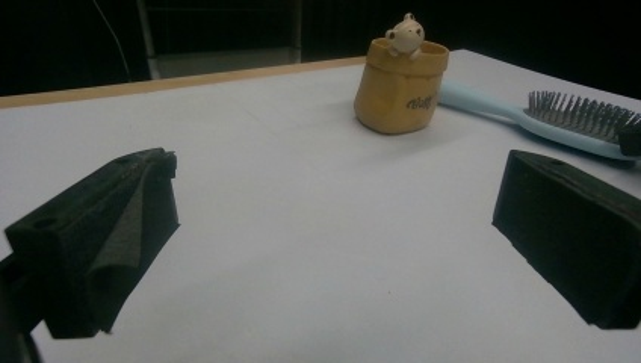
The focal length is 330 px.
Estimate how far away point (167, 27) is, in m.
1.464
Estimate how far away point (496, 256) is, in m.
0.200
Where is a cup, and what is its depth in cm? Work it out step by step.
Position in the image: (398, 91)
Edge pixels: (388, 133), (408, 54)
Apparent size = sqrt((408 - 388)^2 + (133 - 54)^2) = 81 px
True size: about 7.3 cm
Distance from the camera = focal length * true size / apparent size = 330 * 7.3 / 81 = 29.7 cm
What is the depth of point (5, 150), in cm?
24.9
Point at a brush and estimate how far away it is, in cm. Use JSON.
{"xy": [558, 117], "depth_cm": 33.9}
